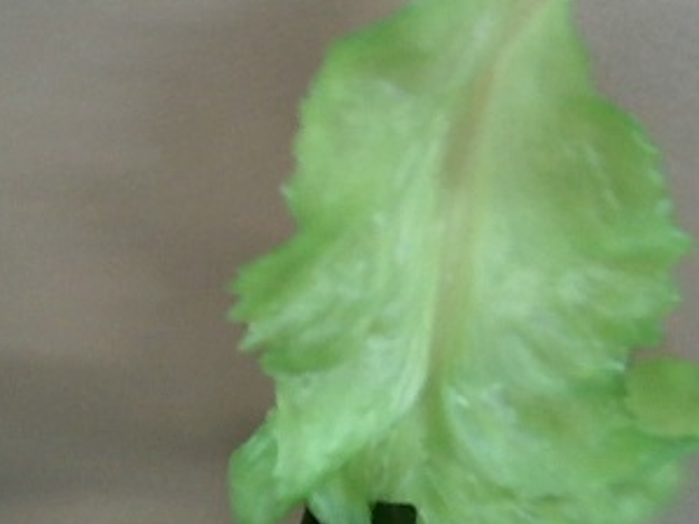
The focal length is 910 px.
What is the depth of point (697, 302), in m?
0.192
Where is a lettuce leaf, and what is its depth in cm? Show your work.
Location: (478, 345)
Endpoints: (244, 330), (674, 217)
Size in pixels = sqrt((674 - 244)**2 + (330 - 217)**2) = 445 px
Real size ~ 7.7 cm
Depth = focal length * real size / size in pixels = 910 * 7.7 / 445 = 15.7 cm
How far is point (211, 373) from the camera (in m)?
0.190
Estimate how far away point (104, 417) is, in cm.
19.2
